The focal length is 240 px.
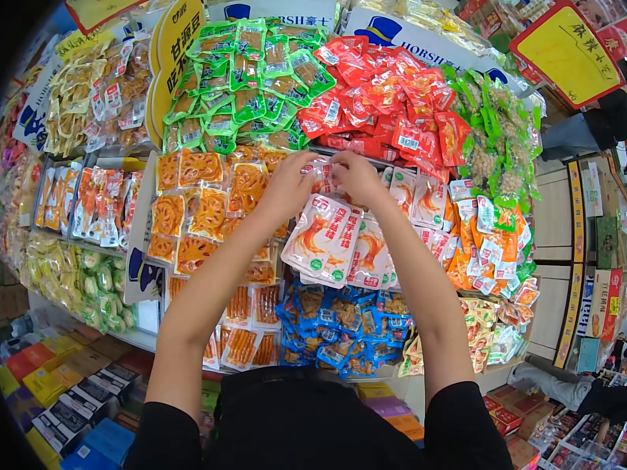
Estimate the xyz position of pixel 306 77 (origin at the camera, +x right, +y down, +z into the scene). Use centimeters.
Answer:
(-2.3, -29.4, 38.2)

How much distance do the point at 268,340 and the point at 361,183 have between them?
1.326 feet

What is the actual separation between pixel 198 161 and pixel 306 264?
0.862 ft

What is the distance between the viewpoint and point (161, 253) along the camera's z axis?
399mm

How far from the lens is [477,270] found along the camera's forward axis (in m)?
0.443

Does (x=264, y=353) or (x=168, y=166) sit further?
(x=264, y=353)

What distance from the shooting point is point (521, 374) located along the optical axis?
4.720 feet

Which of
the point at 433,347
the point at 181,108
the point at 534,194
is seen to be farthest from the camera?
the point at 534,194

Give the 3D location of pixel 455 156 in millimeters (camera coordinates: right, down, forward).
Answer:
(283, -164, 410)

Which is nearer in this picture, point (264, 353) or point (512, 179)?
point (512, 179)

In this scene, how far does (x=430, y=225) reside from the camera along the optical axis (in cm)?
44.8

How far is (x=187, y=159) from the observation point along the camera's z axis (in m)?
0.376

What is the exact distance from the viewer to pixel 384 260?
42.1 centimetres

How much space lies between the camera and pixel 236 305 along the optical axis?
1.650ft

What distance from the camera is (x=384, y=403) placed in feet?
3.358

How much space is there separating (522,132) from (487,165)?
0.185m

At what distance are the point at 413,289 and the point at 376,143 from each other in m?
0.278

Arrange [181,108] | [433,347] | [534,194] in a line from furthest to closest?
[534,194], [181,108], [433,347]

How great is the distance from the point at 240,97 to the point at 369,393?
4.736ft

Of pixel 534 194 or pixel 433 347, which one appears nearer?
pixel 433 347

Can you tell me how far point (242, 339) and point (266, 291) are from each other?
129mm

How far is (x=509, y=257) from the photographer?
427mm

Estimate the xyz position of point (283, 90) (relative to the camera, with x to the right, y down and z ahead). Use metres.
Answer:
(-0.063, -0.264, 0.385)
